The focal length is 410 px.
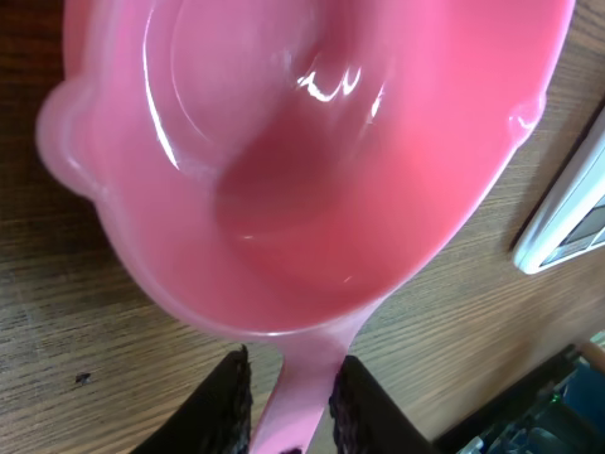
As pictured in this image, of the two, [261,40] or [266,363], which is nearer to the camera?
[261,40]

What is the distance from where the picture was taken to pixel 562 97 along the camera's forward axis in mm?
150

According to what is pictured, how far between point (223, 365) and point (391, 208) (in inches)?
1.86

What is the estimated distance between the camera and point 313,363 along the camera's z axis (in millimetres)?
80

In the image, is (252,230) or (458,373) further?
(458,373)

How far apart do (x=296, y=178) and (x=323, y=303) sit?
0.027 meters

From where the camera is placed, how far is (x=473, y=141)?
79mm

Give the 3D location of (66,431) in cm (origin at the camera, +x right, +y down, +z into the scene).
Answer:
(-5.8, 5.0, 9.9)

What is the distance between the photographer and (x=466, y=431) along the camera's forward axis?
1.398 ft

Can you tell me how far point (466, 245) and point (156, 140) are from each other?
144 mm

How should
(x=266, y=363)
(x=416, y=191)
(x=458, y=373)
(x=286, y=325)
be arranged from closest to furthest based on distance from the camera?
(x=286, y=325) → (x=416, y=191) → (x=266, y=363) → (x=458, y=373)

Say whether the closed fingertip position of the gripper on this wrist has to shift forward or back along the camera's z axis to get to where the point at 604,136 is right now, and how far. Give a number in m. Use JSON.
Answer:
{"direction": "forward", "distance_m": 0.073}

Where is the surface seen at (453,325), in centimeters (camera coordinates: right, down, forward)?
(8.3, 5.5, 22.6)

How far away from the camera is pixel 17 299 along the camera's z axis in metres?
0.073

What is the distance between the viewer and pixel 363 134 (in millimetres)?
87

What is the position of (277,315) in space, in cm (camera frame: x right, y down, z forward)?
(-0.4, 1.4, 6.4)

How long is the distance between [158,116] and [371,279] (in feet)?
0.155

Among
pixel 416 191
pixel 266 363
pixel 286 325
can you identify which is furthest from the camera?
pixel 266 363

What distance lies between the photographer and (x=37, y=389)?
0.284 feet

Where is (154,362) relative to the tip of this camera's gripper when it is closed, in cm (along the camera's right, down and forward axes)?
(-3.6, 0.1, 0.8)

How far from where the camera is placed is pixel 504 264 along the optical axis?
8.53 inches

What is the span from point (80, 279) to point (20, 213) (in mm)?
18

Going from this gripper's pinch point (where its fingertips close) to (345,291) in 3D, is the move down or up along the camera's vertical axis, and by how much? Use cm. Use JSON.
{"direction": "up", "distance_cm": 2.2}

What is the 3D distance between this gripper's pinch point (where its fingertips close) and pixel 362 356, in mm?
89

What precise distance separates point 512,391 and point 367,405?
504 millimetres

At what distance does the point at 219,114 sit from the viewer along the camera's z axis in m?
0.072
